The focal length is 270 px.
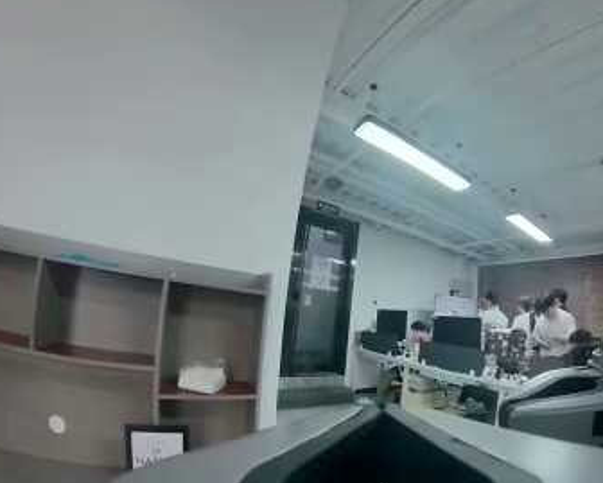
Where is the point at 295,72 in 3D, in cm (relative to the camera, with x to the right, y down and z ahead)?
(-5.3, -69.3, 105.6)

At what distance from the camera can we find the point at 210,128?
89.4 cm

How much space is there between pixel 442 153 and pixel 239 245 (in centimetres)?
242.0

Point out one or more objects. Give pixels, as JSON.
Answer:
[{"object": "shelf", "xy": [18, 331]}]

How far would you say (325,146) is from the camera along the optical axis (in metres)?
2.826

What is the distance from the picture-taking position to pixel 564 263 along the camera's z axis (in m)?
3.245

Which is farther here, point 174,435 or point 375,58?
point 375,58

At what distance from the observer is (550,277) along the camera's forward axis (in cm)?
340.9

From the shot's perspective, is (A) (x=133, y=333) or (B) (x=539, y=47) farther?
(B) (x=539, y=47)

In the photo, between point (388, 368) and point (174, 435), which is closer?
point (174, 435)

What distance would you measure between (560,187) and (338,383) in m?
3.971

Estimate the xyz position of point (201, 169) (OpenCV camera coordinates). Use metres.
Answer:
(-0.316, -0.224, 0.863)

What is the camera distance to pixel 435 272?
456.0 centimetres

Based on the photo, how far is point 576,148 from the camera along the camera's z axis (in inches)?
63.53

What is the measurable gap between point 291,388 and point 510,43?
4.150 m

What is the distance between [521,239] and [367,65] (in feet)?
13.223

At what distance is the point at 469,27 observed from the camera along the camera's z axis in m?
1.185

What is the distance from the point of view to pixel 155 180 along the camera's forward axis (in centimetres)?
80.6
